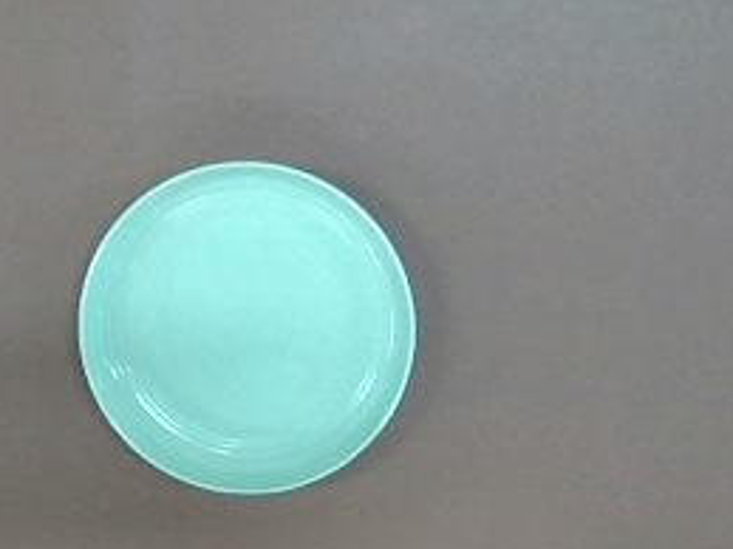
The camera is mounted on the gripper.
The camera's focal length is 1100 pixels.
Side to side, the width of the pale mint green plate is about 7.7 in.
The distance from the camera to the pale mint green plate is 26.1 in.
